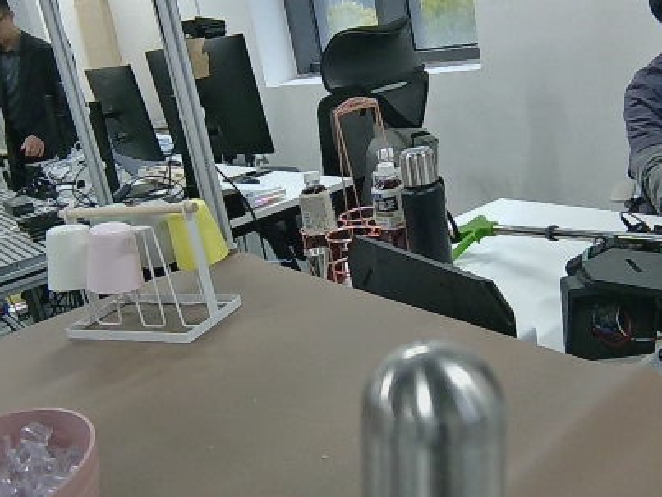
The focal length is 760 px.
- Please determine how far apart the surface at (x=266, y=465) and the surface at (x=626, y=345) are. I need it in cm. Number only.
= 50.8
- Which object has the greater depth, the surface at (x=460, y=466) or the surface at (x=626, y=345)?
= surface at (x=626, y=345)
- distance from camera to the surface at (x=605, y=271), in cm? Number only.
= 91.7
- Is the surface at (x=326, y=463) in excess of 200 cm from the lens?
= Nope
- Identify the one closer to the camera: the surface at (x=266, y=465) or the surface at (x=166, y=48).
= surface at (x=266, y=465)
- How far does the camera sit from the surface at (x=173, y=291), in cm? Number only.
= 113.6
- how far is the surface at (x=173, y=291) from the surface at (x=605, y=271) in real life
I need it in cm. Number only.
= 61.1
